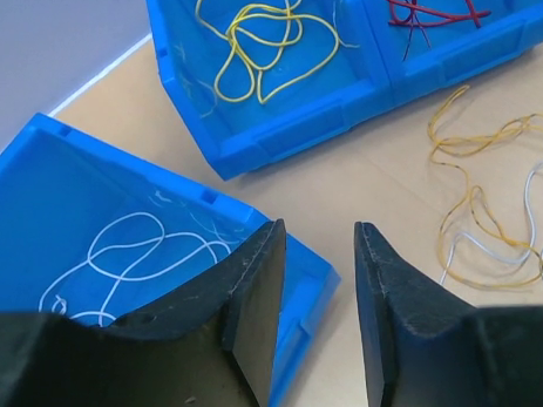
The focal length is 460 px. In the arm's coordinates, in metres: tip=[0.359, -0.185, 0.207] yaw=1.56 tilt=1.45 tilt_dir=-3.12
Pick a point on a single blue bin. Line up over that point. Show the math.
Single blue bin: at (28, 184)
Spot straight below the gripper: (395, 348)
Offset right in the picture ≈ -0.244 m
Offset up in the picture ≈ 0.104 m
Picture right, in the arm's axes = (cos(yaw), sin(yaw)) = (cos(1.56), sin(1.56)) = (0.011, 1.000)
Picture up, in the arm's axes = (-sin(yaw), cos(yaw)) = (-1.000, 0.011)
Move = offset right * picture right + offset up * picture up = -0.244 * (0.011, 1.000) + 0.104 * (-1.000, 0.011) = (-0.107, -0.243) m
Goal = tip + move = (0.359, -0.185) + (-0.107, -0.243) = (0.252, -0.428) m
Distance to move = sqrt((-0.107)^2 + (-0.243)^2) = 0.266 m
Lined up before the move (within 0.02 m)? 0.266 >= 0.02, so no
